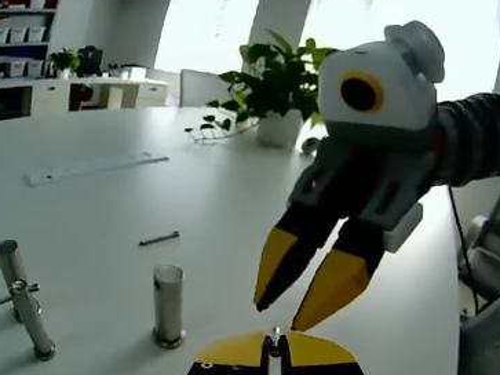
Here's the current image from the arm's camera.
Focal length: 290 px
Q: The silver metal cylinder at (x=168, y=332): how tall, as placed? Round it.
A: I'd say 6 cm.
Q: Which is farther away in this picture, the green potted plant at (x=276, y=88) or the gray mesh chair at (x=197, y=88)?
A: The gray mesh chair, I'd say.
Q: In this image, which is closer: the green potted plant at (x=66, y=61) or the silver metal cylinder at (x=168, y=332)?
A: The silver metal cylinder, it seems.
